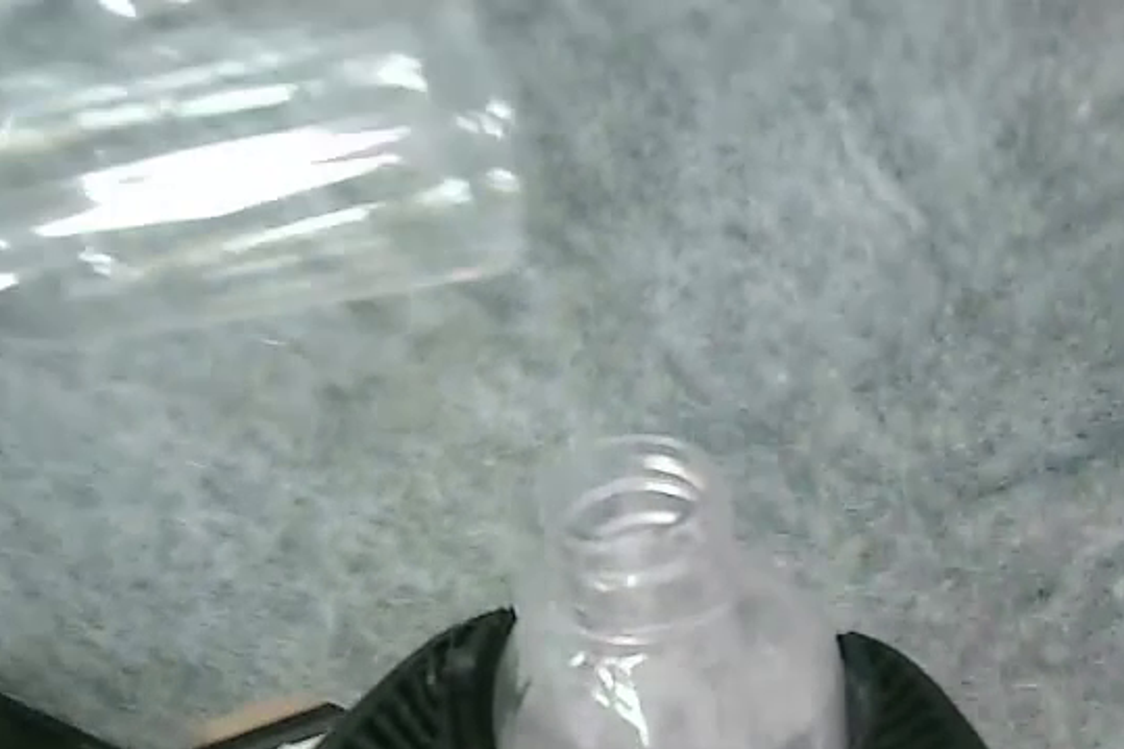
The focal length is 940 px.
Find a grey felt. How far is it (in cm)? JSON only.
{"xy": [958, 261], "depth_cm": 17.6}
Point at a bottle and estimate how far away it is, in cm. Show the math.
Location: (674, 745)
Opposite edges: (497, 718), (843, 718)
Span in pixels = 843 − 497 = 346 px
Actual span ≈ 4.4 cm
Distance = focal length × actual span ÷ span in pixels = 940 × 4.4 ÷ 346 = 12.0 cm
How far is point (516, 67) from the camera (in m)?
0.164
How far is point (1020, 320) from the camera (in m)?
0.180
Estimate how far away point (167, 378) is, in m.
0.199
